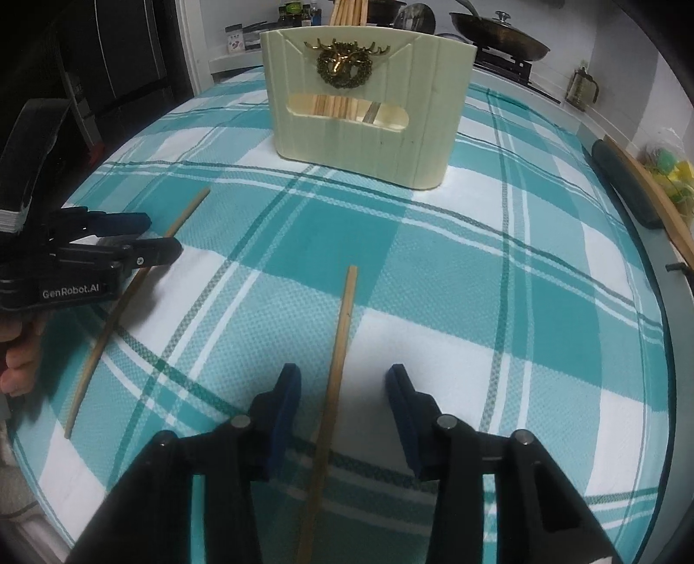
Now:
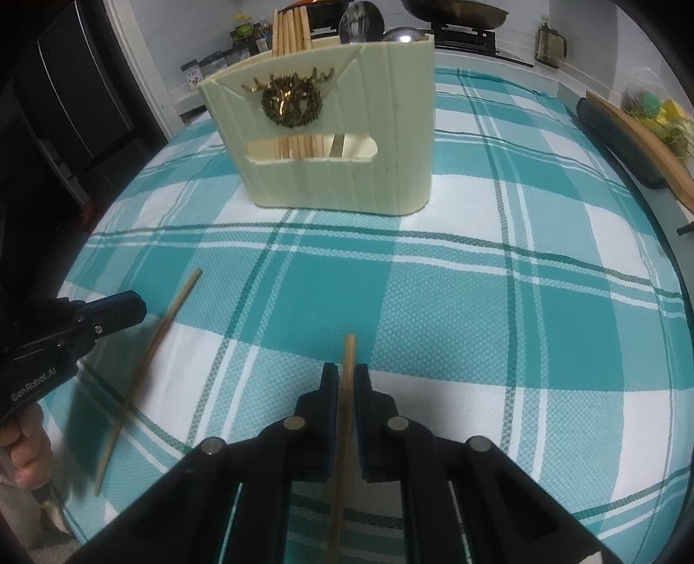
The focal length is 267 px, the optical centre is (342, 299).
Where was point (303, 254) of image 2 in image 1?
[319, 201]
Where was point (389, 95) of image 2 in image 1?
[430, 79]
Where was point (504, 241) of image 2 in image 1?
[504, 230]
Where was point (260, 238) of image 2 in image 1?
[280, 182]
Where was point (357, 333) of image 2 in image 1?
[360, 273]
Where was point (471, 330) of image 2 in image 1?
[466, 293]
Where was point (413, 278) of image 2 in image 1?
[418, 239]
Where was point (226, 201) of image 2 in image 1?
[250, 149]
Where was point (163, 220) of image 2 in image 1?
[182, 156]
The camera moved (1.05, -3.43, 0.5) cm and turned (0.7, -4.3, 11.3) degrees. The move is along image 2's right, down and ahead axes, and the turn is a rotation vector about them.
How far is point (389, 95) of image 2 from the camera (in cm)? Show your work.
In image 1: (430, 79)
Lens distortion: too large to triangulate
Depth by eye ≈ 10.6 cm
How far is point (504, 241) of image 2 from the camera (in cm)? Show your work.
In image 1: (504, 230)
Lens distortion: too large to triangulate
Depth by eye ≈ 15.9 cm
